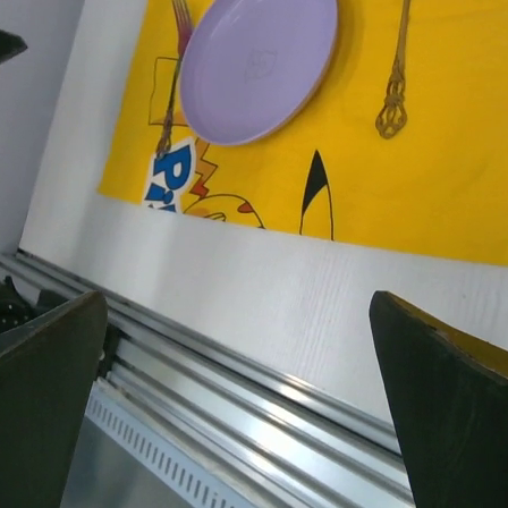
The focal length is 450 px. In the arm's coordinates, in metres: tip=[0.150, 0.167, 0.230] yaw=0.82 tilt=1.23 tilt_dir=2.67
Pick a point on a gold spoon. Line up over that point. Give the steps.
Gold spoon: pixel (390, 121)
Spot straight below the gripper: (430, 330)
Error right in the image ≈ -0.013 m
Error up in the image ≈ 0.170 m
Image right, in the arm's axes = (cos(yaw), sin(yaw)) = (cos(0.82), sin(0.82)) = (0.682, 0.731)
Image up, in the arm's axes = (-sin(yaw), cos(yaw)) = (-0.731, 0.682)
Move = error right × image right + error up × image up = -0.013 × (0.682, 0.731) + 0.170 × (-0.731, 0.682) = (-0.133, 0.106) m
Goal = tip + move = (0.150, 0.167) + (-0.133, 0.106) = (0.017, 0.273) m
Length of the move = √((-0.133)² + 0.106²) = 0.170 m
Lined up to begin with (within 0.02 m)? 0.170 ≥ 0.02, so no
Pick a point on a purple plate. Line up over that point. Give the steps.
Purple plate: pixel (262, 43)
Spot straight below the gripper: (430, 330)
Error right in the image ≈ -0.140 m
Error up in the image ≈ 0.304 m
Image right, in the arm's axes = (cos(yaw), sin(yaw)) = (cos(0.82), sin(0.82)) = (0.682, 0.731)
Image up, in the arm's axes = (-sin(yaw), cos(yaw)) = (-0.731, 0.682)
Move = error right × image right + error up × image up = -0.140 × (0.682, 0.731) + 0.304 × (-0.731, 0.682) = (-0.318, 0.105) m
Goal = tip + move = (0.150, 0.167) + (-0.318, 0.105) = (-0.168, 0.272) m
Length of the move = √((-0.318)² + 0.105²) = 0.335 m
Lined up to begin with (within 0.02 m)? 0.335 ≥ 0.02, so no
